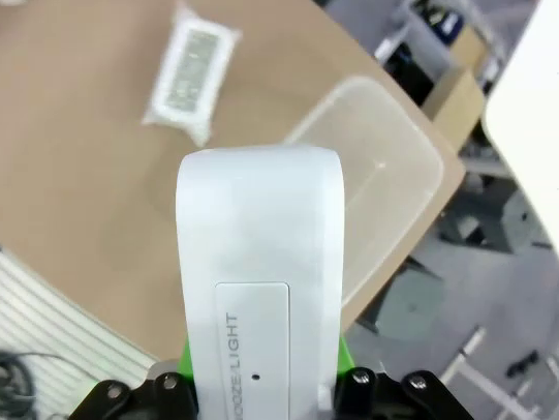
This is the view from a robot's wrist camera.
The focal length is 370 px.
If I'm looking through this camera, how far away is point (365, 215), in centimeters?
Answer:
I'd estimate 60.2 cm.
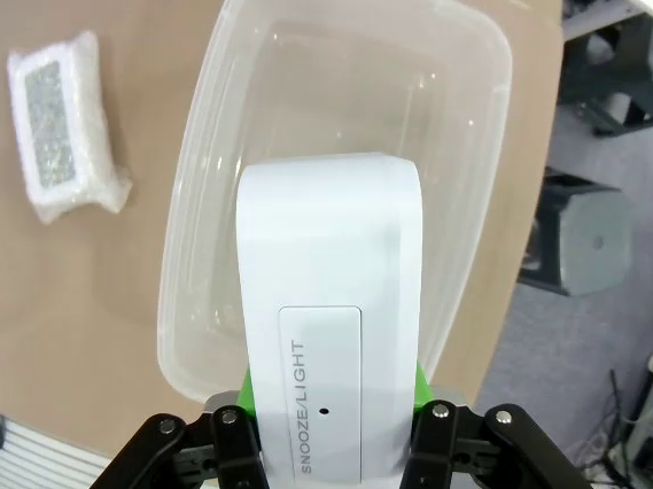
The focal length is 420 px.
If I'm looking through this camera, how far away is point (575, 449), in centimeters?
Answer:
I'd estimate 155.5 cm.
